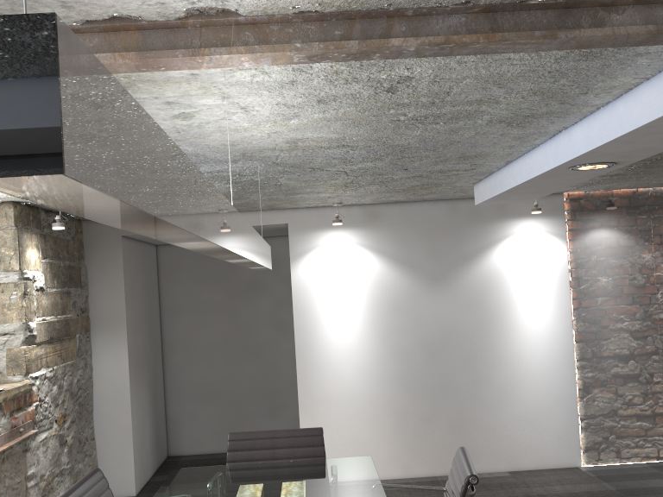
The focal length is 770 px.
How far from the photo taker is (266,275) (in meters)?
7.31

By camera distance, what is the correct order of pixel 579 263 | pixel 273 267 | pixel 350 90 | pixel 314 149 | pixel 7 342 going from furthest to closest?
pixel 273 267 > pixel 579 263 > pixel 7 342 > pixel 314 149 > pixel 350 90

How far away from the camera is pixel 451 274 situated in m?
5.99

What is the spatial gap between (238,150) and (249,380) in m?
4.26

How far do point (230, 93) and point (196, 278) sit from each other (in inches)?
199

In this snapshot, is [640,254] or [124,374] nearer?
[640,254]

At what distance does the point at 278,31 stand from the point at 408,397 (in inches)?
179

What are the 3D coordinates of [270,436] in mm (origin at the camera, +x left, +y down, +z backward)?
(300, 925, -3743)

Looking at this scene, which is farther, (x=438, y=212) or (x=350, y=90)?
(x=438, y=212)

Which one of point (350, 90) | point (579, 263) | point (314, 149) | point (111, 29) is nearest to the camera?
point (111, 29)

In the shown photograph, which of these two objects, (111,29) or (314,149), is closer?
(111,29)

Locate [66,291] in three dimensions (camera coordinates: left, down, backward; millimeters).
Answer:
(1865, 302, -5372)

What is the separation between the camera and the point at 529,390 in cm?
597

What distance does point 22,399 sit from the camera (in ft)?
14.4

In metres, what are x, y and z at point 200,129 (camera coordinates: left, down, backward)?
(0.49, -0.45, -2.89)

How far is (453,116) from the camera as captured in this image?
2.92 meters

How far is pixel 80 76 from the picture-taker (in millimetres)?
583

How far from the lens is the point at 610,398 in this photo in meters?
5.30

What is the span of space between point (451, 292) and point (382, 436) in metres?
1.24

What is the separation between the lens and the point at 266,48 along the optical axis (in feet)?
5.61

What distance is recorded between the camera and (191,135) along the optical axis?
2966 millimetres

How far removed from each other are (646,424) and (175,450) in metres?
4.29

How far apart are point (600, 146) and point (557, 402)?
136 inches
